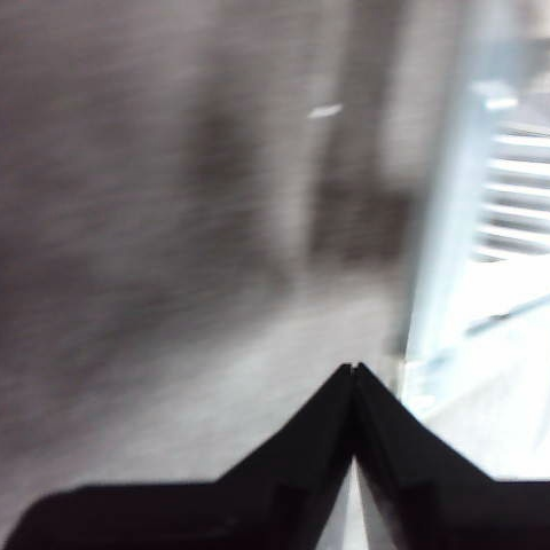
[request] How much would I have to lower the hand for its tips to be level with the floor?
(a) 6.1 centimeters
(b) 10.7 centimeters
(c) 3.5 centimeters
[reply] c
